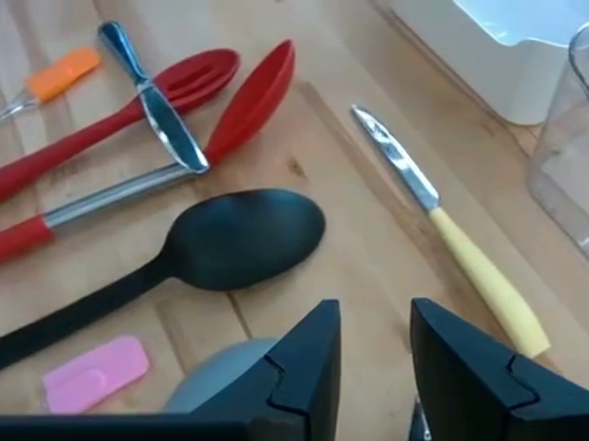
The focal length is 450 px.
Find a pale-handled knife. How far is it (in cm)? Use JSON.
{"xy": [513, 311], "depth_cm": 26.1}
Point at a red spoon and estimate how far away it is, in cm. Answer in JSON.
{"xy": [194, 80], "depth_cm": 35.8}
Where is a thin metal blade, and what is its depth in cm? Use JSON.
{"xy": [387, 144], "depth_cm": 32.7}
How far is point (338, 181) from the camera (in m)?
0.318
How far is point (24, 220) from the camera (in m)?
0.298
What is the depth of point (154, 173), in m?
0.312
